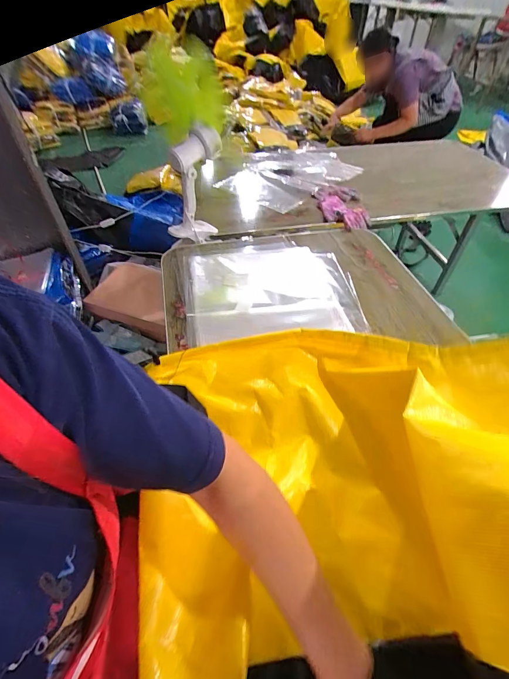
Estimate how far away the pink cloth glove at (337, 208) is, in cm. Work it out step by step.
Edge pixels: (312, 194), (369, 227)
Physical span ≈ 20.3 cm
Span in the image = √((369 - 312)² + (227 - 194)²) = 66 px
Focal length ≈ 330 px
Depth = focal length × physical span / span in the image = 330 × 20.3 / 66 = 101.5 cm
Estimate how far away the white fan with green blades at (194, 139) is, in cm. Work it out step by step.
Edge pixels: (158, 34), (204, 241)
Physical span ≈ 51.2 cm
Span in the image = √((204 - 158)² + (241 - 34)²) = 212 px
Depth = focal length × physical span / span in the image = 330 × 51.2 / 212 = 79.7 cm
